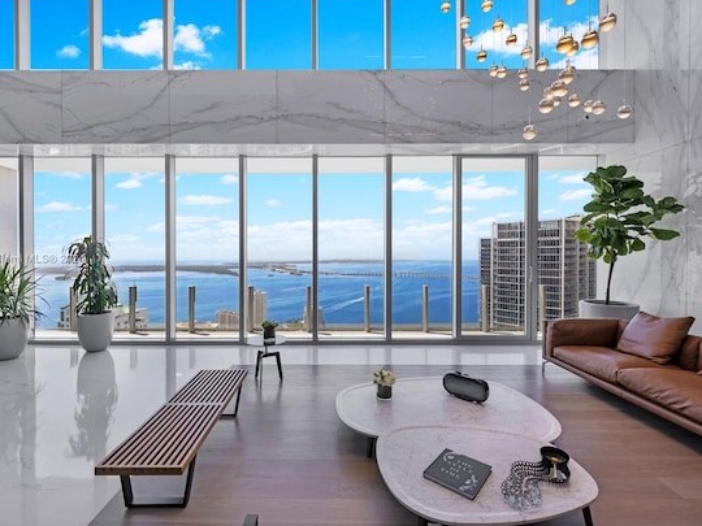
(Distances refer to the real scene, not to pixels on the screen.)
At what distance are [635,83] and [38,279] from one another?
885 cm

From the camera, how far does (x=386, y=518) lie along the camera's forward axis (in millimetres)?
2135

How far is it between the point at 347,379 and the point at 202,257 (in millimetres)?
3082

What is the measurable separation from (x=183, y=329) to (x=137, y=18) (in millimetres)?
4651

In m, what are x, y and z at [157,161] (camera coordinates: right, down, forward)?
(-2.92, -1.53, 5.95)

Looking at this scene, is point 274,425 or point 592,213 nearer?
point 274,425

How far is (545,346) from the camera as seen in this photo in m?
4.55

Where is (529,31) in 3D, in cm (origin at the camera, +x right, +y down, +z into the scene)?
(266, -347, 613)

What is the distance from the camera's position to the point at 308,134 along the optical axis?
5376 mm

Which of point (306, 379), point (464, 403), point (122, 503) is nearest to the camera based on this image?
point (122, 503)

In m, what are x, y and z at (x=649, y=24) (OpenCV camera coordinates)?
(3.77, -3.03, 5.25)

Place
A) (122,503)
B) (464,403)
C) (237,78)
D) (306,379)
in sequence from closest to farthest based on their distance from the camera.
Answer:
(122,503)
(464,403)
(306,379)
(237,78)

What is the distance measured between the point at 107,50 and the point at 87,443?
17.9 feet

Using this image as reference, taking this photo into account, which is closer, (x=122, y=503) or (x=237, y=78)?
(x=122, y=503)

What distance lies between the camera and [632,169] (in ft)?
18.3

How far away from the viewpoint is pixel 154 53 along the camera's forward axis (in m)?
5.67

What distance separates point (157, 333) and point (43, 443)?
10.8ft

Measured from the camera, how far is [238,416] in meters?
3.36

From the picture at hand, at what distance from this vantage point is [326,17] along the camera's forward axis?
5.82 m

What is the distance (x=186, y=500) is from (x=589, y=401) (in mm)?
3496

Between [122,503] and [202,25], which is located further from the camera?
[202,25]

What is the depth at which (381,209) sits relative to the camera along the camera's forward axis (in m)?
6.10

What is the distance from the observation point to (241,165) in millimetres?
5922
